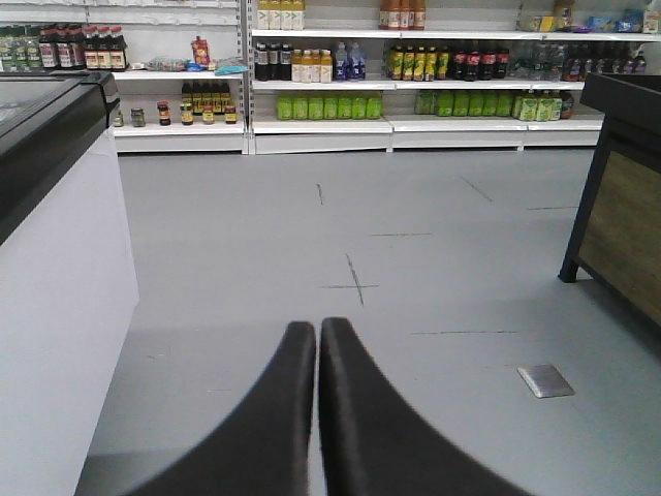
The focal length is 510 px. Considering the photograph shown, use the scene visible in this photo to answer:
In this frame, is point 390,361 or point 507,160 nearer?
point 390,361

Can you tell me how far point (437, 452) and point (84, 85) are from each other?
93.4cm

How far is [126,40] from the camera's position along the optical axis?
3.167 m

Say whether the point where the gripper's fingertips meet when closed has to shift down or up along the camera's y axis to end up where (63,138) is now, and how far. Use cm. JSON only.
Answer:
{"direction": "up", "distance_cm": 15.0}

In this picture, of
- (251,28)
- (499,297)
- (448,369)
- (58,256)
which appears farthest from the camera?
(251,28)

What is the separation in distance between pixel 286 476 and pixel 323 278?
182.6 cm

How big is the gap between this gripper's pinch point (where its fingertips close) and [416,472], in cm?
5.9

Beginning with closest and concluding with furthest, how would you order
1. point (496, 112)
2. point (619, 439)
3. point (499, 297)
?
1. point (619, 439)
2. point (499, 297)
3. point (496, 112)

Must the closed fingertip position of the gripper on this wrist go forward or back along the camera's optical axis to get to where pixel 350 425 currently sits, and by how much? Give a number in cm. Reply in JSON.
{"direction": "back", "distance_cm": 4.4}

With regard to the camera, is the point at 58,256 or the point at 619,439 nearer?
the point at 58,256

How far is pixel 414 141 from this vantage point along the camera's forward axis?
3264 mm

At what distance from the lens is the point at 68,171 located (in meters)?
0.761

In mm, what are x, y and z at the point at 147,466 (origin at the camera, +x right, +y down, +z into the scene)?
(-376, 539, 1154)

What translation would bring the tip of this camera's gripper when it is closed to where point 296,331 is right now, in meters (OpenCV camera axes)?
(-0.004, -0.007, -0.009)

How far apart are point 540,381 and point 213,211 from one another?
5.059ft

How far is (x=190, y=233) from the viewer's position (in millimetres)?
2187

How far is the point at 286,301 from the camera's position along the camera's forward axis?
5.711 feet

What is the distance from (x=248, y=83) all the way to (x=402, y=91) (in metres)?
1.041

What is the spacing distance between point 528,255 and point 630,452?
95.6cm

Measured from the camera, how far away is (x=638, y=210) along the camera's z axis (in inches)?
61.11

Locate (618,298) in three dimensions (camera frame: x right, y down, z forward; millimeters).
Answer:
(971, 232, 1649)

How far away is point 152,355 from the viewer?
58.25 inches

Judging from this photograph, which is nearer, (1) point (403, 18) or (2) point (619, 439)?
(2) point (619, 439)

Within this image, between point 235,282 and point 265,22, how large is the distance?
1.771 metres

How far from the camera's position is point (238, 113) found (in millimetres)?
3391

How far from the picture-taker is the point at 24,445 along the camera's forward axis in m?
0.587

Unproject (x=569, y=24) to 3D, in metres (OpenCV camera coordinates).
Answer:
(1.637, -1.299, 3.309)
